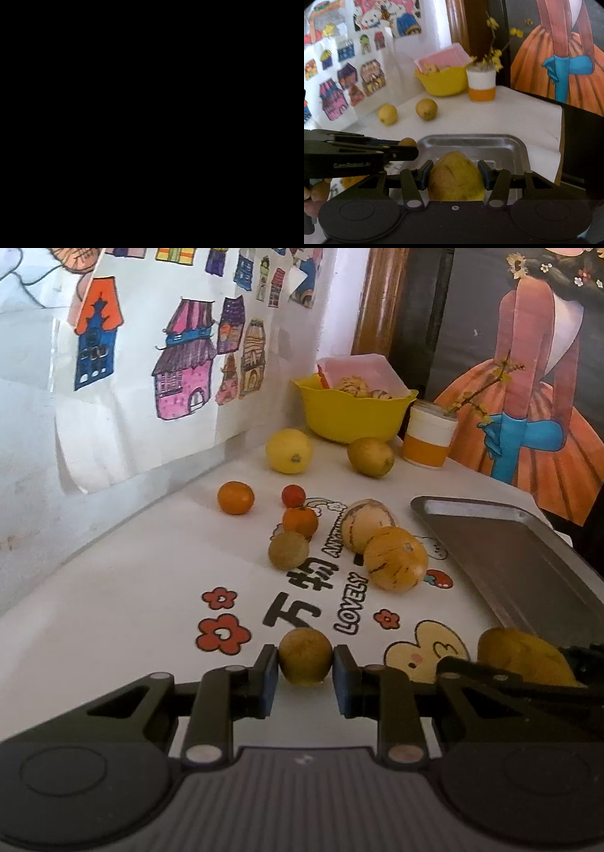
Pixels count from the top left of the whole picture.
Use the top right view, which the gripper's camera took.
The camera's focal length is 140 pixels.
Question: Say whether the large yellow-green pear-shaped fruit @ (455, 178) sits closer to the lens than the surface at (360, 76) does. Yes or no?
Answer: yes

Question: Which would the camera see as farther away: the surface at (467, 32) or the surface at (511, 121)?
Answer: the surface at (467, 32)

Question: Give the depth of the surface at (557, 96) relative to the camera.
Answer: 516mm

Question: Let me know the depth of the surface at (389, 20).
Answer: 310mm

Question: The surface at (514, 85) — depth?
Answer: 645mm

